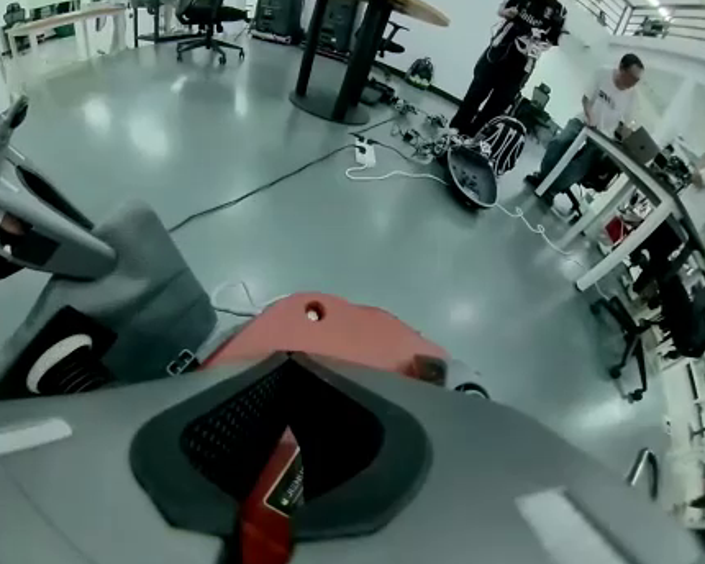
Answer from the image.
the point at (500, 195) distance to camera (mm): 1499
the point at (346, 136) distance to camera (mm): 1161
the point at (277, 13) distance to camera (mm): 1957
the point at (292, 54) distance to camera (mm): 1990
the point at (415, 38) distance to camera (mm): 2474
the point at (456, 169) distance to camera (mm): 1295
